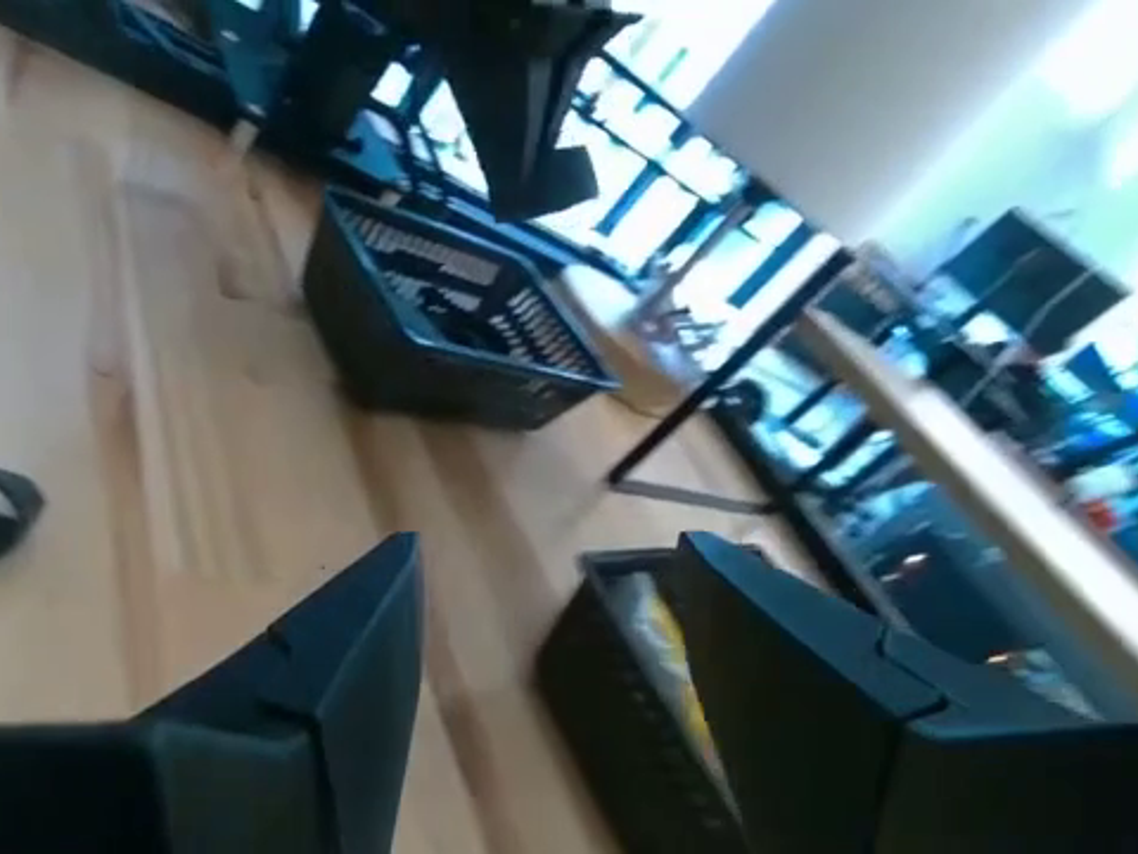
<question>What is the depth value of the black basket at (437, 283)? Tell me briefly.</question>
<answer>0.440 m.</answer>
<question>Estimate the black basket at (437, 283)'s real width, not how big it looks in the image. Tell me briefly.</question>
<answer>Just about 0.169 m.</answer>
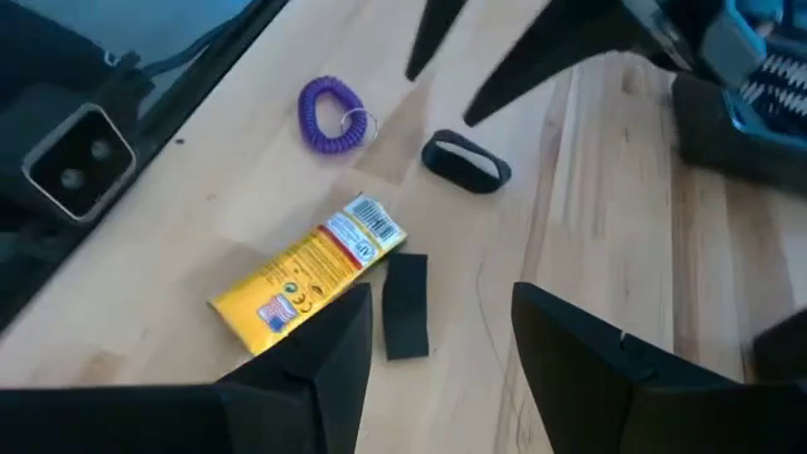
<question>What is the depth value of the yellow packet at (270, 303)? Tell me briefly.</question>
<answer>0.185 m.</answer>
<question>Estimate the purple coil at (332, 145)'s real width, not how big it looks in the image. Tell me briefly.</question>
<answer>Just about 0.040 m.</answer>
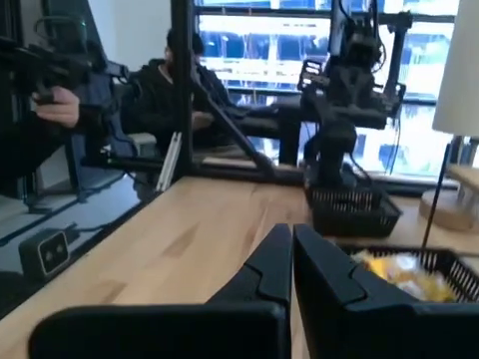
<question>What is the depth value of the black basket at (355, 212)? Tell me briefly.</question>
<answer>0.524 m.</answer>
